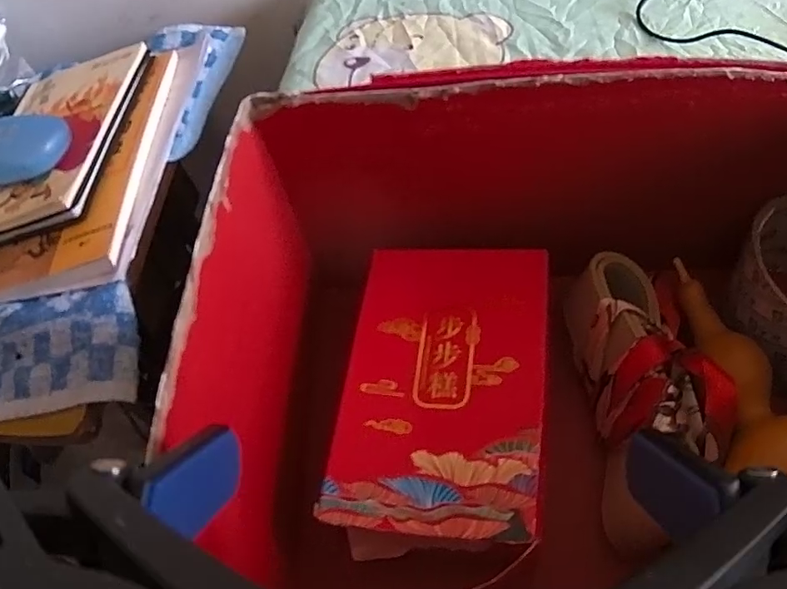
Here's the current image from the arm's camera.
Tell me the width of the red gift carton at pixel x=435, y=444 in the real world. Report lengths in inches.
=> 3.1
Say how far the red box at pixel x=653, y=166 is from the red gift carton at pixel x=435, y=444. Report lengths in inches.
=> 5.8
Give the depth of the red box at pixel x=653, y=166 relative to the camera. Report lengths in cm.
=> 25.5
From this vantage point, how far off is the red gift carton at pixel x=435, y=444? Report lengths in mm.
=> 232
